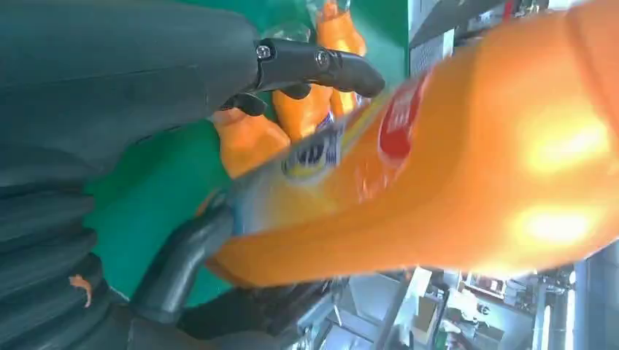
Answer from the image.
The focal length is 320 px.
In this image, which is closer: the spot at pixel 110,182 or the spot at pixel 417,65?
The spot at pixel 110,182, it seems.
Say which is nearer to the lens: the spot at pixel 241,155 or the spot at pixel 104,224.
It's the spot at pixel 104,224.
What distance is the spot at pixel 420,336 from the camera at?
Roughly 185.0 centimetres.
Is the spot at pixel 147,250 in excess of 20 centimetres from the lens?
Yes
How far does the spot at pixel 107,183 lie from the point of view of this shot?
Looks like 24.0 centimetres.
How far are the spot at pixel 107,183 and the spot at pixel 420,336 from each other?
They're about 203.5 centimetres apart.
